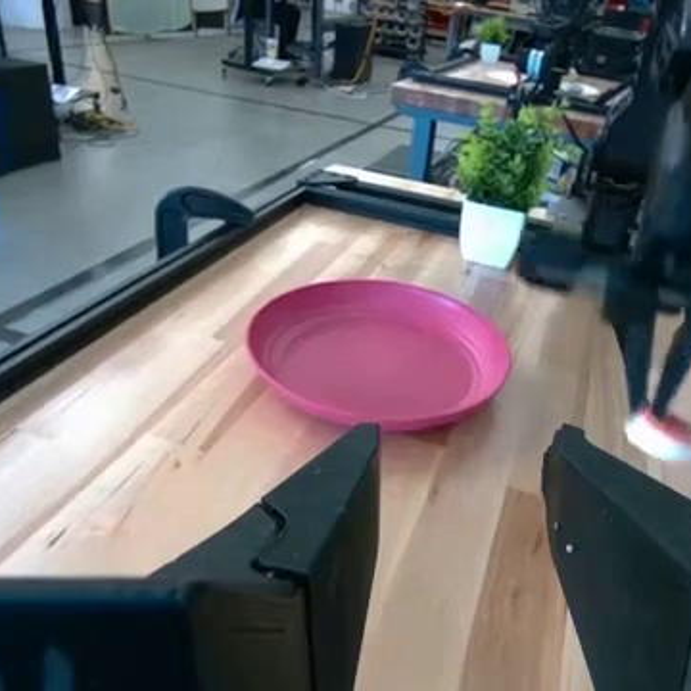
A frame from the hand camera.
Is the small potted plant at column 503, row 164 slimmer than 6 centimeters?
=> No
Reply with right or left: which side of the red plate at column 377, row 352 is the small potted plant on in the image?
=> Right
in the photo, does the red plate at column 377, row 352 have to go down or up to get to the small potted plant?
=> Up
